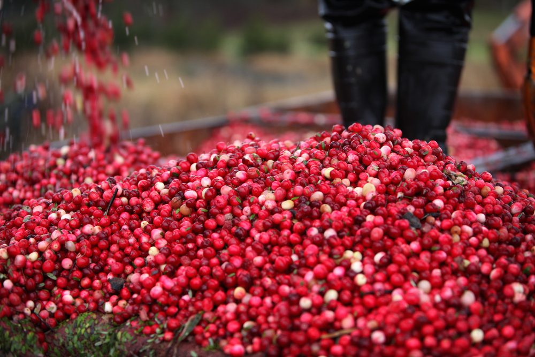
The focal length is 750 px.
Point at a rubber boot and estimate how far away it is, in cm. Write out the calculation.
Pixel: (359, 69)
Edge pixels: (357, 22), (364, 124)
Size in the image = sqrt((364 - 357)^2 + (124 - 22)^2) = 102 px
True size ≈ 28.0 cm
Distance from the camera = focal length * true size / size in the image = 750 * 28.0 / 102 = 205.9 cm
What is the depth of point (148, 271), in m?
1.731
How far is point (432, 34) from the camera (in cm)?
198.4
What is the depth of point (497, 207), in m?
1.733
